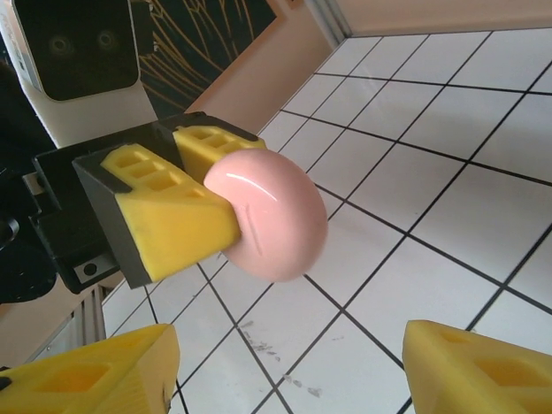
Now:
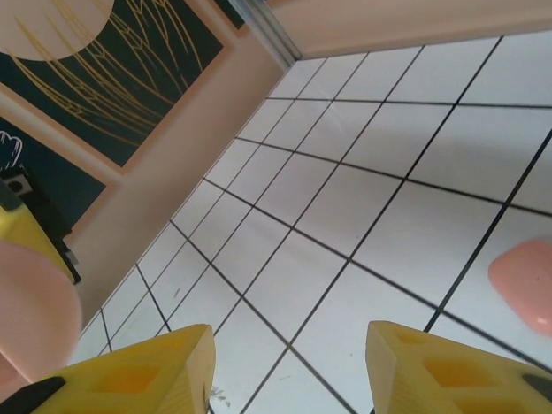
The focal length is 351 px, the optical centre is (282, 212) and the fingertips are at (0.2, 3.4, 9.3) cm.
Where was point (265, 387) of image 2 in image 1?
[317, 346]
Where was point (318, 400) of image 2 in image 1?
[373, 360]
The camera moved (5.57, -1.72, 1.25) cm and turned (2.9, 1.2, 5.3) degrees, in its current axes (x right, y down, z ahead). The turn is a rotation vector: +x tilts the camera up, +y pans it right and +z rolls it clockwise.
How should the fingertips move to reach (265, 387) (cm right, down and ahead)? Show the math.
In image 1: (317, 346)
Lens distortion: small
With the camera's turn undone = (317, 346) rotated by (-2.9, -1.2, -5.3) degrees = (324, 363)
Shift in x = 324 - 265 = 59 px
Pixels from centre = 324 - 282 = 42 px
Depth = (focal length · move right - pixels from centre · move ahead) / shift = (351 · 5.57 - 42 · 1.25) / 59 = (1955.07 - 52.5) / 59 = 1902.57 / 59 = 32.2 cm
Right of the camera ≈ -1.6 cm
Down from the camera ≈ 16.3 cm
From the fingertips = (right, down, depth) - fingertips = (-1.6, 16.3, 32.2) - (0.2, 3.4, 9.3) = (-1.8, 12.9, 22.9) cm
Between the fingers? no
